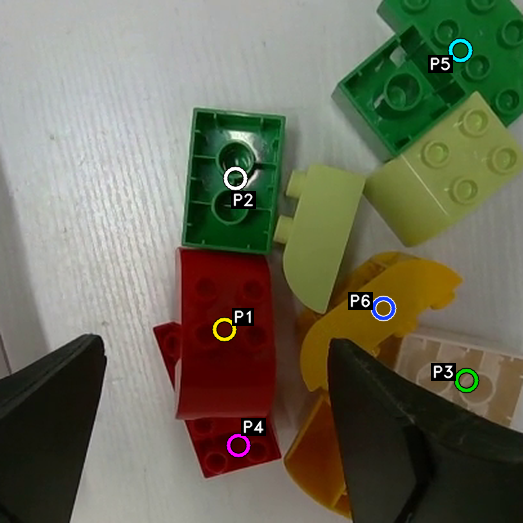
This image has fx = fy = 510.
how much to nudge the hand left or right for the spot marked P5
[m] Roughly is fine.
right 0.08 m
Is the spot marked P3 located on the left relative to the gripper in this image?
nope
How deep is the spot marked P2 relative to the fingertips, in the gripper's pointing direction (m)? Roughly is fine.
approx. 0.06 m
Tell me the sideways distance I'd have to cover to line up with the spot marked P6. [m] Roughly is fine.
right 0.06 m
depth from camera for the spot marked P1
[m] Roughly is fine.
approx. 0.17 m
